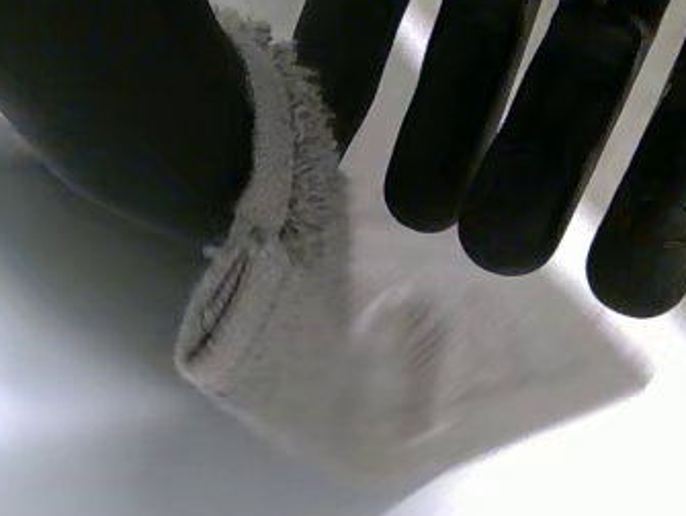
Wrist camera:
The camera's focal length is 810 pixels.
the spot at (615, 420)-the spot at (154, 500) closer to camera ... spot at (154, 500)
camera range to the spot at (5, 445) (cm) ... 18.3
the spot at (41, 216) distance from lens (cm) ... 24.3
the spot at (56, 330) depth value (cm) ... 21.6
the spot at (211, 490) camera range (cm) ... 21.0
distance from camera to the spot at (103, 334) (cm) ... 22.6
